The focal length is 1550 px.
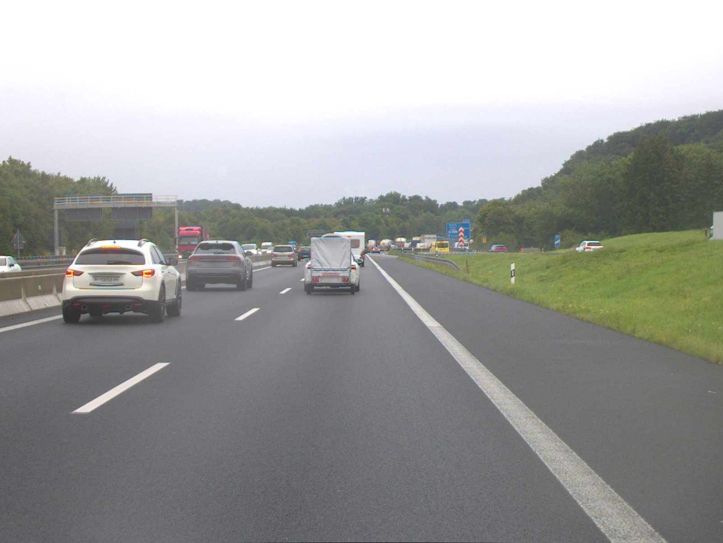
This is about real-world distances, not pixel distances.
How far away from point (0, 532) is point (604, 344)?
54.7 feet

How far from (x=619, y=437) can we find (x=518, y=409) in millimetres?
2056

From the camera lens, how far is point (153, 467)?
34.2 ft

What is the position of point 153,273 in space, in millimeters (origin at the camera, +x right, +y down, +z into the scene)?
(-3944, 33, 29339)

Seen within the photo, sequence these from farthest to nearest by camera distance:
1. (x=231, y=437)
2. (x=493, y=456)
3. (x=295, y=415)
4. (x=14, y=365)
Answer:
(x=14, y=365) > (x=295, y=415) > (x=231, y=437) > (x=493, y=456)

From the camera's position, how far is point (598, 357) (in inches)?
816

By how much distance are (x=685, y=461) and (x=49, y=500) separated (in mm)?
4486

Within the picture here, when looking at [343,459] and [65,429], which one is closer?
[343,459]

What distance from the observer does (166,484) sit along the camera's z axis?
985 cm

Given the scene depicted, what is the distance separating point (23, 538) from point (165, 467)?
8.12ft

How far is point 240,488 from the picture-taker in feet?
31.7

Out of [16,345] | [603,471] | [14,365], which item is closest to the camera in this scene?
[603,471]

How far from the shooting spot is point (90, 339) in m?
24.4

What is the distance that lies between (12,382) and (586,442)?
7402mm

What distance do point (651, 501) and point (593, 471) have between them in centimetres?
116

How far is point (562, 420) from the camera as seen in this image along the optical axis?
13394 mm

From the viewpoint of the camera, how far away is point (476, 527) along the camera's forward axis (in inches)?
330

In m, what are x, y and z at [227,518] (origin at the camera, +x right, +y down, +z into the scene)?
(-0.75, 1.37, 8.65)

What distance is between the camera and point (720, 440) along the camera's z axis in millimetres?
12075

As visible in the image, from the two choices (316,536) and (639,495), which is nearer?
(316,536)

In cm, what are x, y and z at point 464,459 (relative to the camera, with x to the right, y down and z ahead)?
(73, 131, 1095)

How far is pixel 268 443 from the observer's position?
1163 cm

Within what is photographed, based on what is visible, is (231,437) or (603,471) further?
(231,437)
